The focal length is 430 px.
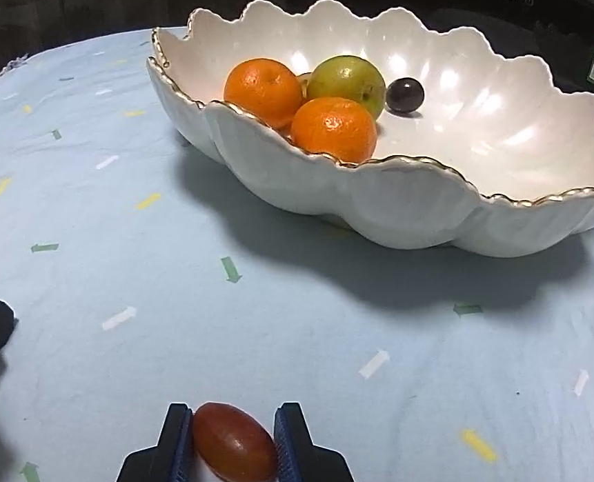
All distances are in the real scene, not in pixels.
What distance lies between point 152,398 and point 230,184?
12.4cm

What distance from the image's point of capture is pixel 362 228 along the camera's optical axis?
0.516 ft

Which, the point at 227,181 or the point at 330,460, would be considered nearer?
the point at 330,460

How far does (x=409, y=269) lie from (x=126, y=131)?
194mm

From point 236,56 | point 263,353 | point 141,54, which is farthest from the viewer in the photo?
point 141,54

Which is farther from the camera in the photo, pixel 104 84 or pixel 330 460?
pixel 104 84

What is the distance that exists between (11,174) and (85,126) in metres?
0.065

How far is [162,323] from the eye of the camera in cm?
14.8

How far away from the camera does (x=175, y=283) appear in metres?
0.164

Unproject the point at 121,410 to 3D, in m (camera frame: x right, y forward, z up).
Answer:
(-0.056, 0.119, -0.054)

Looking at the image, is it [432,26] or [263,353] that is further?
[432,26]

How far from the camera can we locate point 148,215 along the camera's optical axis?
0.637ft

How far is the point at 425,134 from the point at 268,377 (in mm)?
207

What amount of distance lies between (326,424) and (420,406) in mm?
34

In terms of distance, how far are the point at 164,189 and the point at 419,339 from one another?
0.144 meters

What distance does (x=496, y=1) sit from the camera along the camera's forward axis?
428 millimetres

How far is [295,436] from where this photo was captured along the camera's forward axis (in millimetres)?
95

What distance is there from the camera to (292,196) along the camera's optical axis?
0.525 ft

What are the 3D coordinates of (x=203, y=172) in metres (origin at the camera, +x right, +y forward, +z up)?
(-0.050, 0.225, 0.038)

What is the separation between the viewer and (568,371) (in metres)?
0.146

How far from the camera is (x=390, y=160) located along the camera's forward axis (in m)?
0.118

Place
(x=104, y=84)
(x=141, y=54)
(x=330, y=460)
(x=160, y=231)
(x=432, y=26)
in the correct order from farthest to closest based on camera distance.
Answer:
(x=432, y=26)
(x=141, y=54)
(x=104, y=84)
(x=160, y=231)
(x=330, y=460)

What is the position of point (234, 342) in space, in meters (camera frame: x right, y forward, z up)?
(-0.022, 0.145, -0.036)
